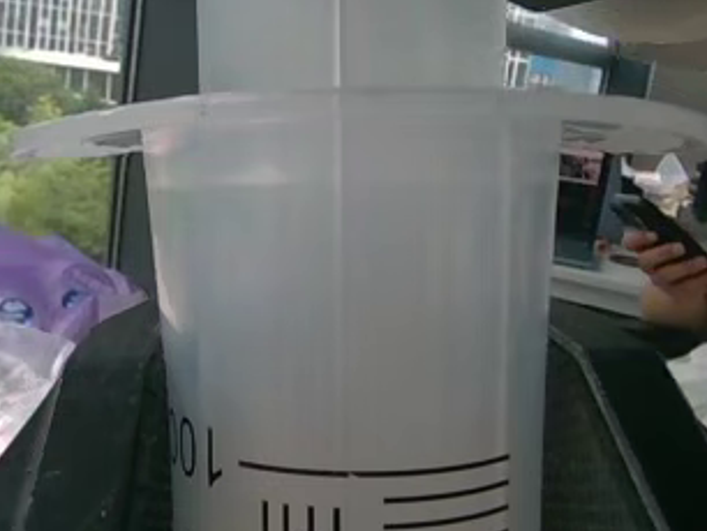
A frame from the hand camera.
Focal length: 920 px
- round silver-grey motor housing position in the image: Round silver-grey motor housing not visible
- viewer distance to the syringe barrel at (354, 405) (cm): 7.3
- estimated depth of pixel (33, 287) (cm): 49.4
